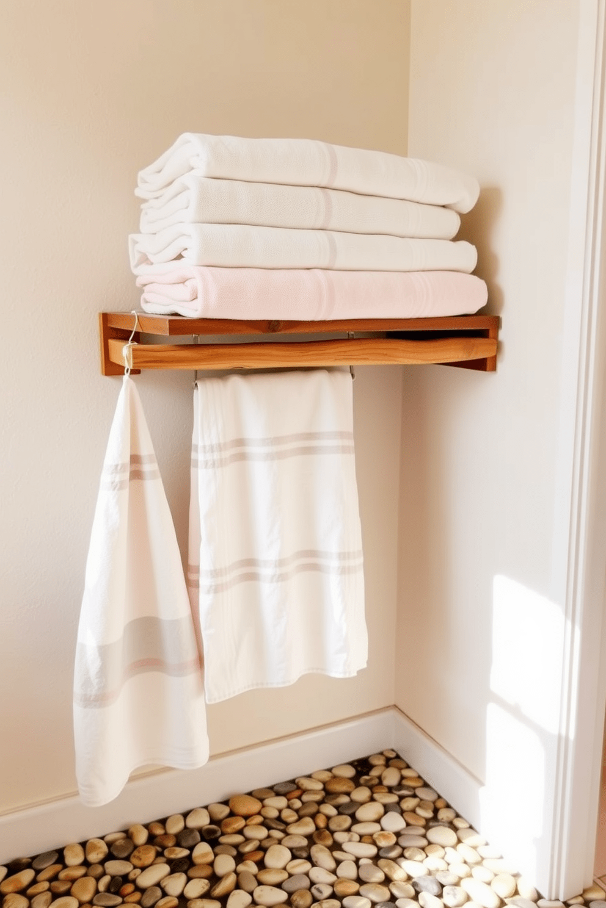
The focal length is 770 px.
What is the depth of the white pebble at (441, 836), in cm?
153.0
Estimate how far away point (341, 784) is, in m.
1.690
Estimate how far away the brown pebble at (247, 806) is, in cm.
160.6
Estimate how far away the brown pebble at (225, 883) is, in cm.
139.1
